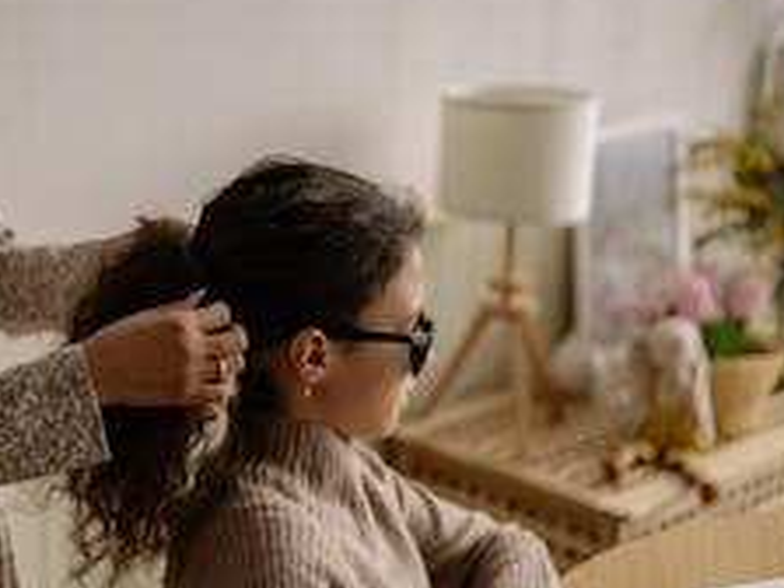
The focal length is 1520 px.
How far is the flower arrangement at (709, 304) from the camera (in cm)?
276.0
